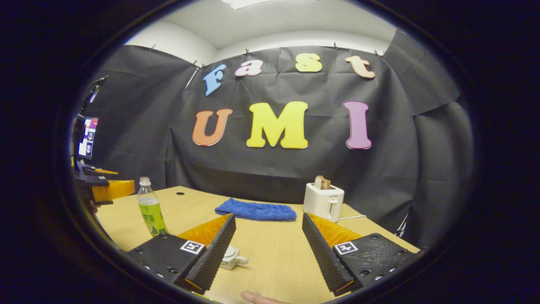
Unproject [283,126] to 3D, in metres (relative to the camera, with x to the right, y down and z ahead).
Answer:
(0.072, -0.186, 0.772)

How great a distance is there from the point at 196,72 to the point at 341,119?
1.532 m

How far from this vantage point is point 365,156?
616 mm

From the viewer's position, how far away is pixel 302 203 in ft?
2.343

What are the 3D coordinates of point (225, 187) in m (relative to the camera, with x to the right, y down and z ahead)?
(-0.286, 0.228, 0.789)

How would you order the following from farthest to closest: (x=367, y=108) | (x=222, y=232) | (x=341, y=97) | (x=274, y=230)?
(x=341, y=97), (x=367, y=108), (x=274, y=230), (x=222, y=232)

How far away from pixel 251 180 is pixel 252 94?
64.8cm

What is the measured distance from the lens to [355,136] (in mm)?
633

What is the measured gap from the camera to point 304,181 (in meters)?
0.705

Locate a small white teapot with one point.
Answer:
[232,256]

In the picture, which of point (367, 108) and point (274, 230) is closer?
point (274, 230)

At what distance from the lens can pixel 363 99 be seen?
623 mm

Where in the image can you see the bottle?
(149, 207)

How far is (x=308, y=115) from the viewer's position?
741 mm

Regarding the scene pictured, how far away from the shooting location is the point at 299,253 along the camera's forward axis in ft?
0.932

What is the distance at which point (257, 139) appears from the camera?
793 mm

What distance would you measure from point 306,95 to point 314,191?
0.651 metres

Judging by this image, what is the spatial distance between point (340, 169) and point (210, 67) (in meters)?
1.588

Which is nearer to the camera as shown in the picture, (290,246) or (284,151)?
(290,246)
